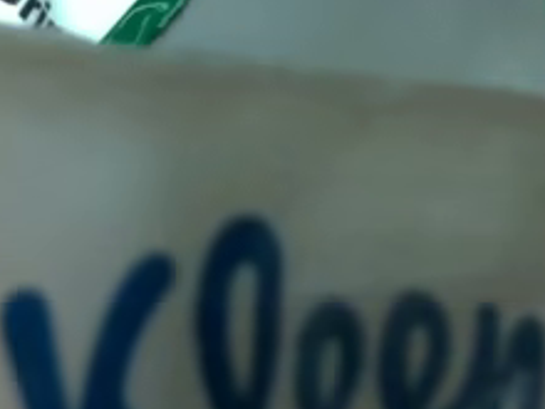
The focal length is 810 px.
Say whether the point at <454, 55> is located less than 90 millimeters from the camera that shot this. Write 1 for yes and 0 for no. 0
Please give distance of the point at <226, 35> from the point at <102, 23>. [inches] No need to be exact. 1 inch
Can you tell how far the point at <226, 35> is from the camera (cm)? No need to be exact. 15 centimeters
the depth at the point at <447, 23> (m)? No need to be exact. 0.16 meters
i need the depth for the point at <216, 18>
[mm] 144 millimeters
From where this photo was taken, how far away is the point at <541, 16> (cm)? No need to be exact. 16 centimeters
